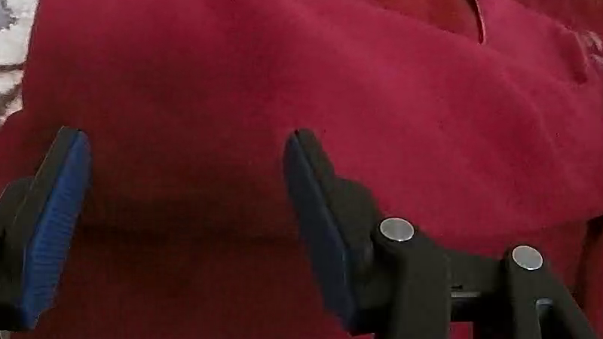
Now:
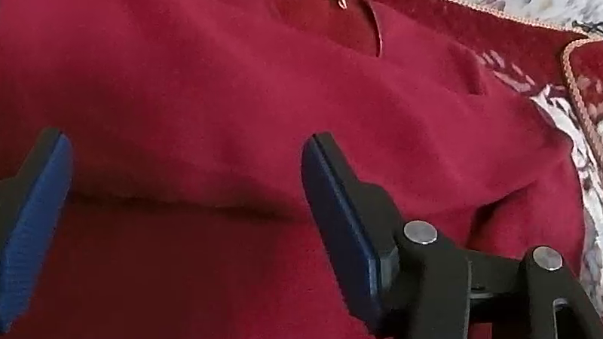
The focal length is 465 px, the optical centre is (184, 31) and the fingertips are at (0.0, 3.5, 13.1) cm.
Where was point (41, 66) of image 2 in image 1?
[87, 69]
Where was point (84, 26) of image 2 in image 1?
[138, 17]
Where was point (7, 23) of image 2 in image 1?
[48, 19]
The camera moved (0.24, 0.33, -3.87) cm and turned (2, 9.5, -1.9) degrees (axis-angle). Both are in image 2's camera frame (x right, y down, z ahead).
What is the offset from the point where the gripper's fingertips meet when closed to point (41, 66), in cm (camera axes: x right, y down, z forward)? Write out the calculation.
Same point in image 1: (87, 69)
Lens distortion: too large to triangulate
Depth by eye ≈ 18.2 cm
Right of the camera ≈ -5.8 cm
Down from the camera ≈ 1.4 cm
Offset = (right, down, depth) − fingertips = (-5.8, 1.4, 18.2) − (0.0, 3.5, 13.1) = (-5.8, -2.1, 5.1) cm
Between the fingers? no
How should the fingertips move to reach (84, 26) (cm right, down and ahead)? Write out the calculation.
Same point in image 1: (138, 17)
Lens distortion: too large to triangulate
Depth by eye ≈ 20.1 cm
Right of the camera = (x − centre x) × depth / focal length = (84 − 184) × 20.1 / 465 = -4.3 cm
Down from the camera = (y − centre y) × depth / focal length = (26 − 31) × 20.1 / 465 = -0.2 cm
Offset = (right, down, depth) − fingertips = (-4.3, -0.2, 20.1) − (0.0, 3.5, 13.1) = (-4.3, -3.7, 7.0) cm
Between the fingers? no
